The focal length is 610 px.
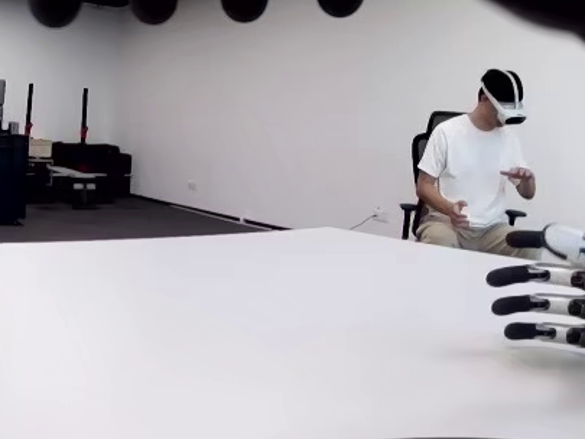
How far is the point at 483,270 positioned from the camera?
2.304ft

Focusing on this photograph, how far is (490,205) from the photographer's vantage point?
2243 millimetres

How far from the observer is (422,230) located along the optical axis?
7.682ft

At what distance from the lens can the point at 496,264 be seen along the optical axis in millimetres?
734

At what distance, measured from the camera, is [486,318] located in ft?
1.583

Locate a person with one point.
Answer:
(480, 163)

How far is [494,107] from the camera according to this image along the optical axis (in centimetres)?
217.7

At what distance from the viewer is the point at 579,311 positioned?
13.57 inches

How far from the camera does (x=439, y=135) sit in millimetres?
2335
